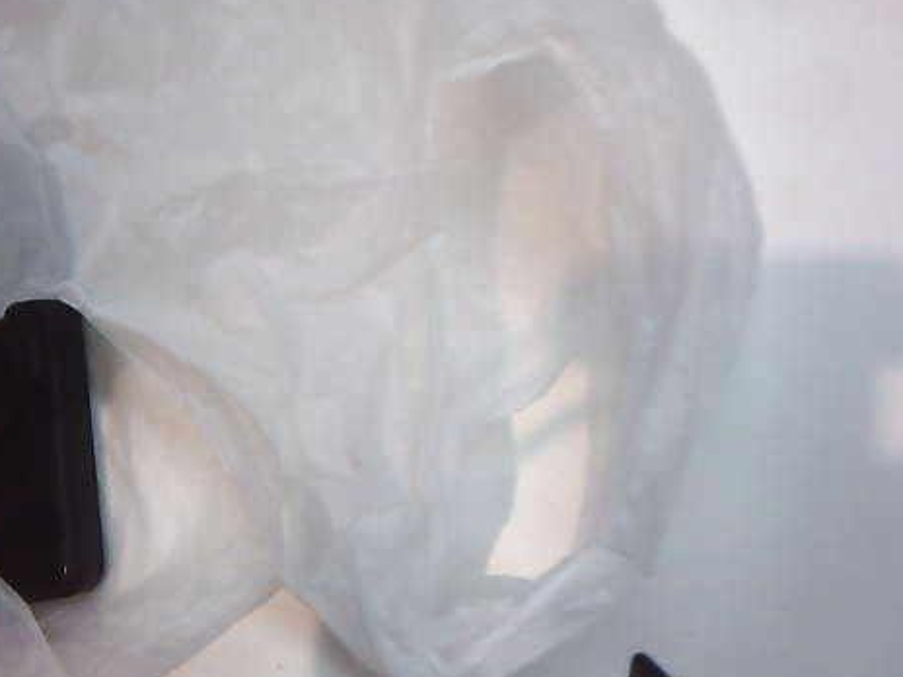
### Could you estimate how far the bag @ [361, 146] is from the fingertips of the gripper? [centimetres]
18.7 cm, roughly.

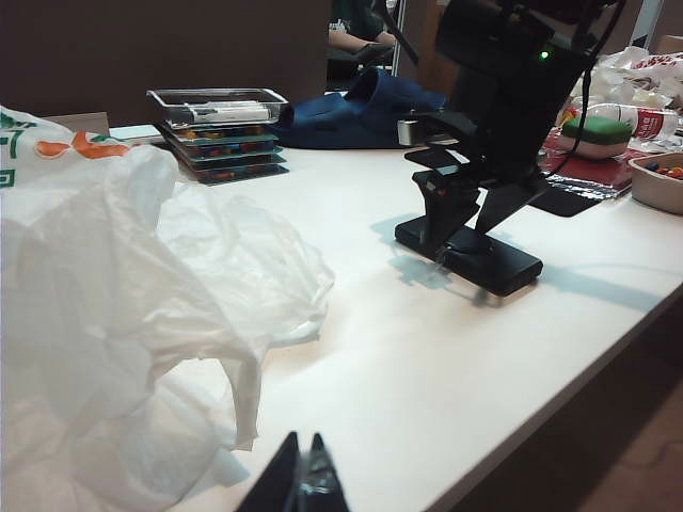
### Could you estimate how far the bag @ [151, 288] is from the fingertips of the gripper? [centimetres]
13.4 cm, roughly.

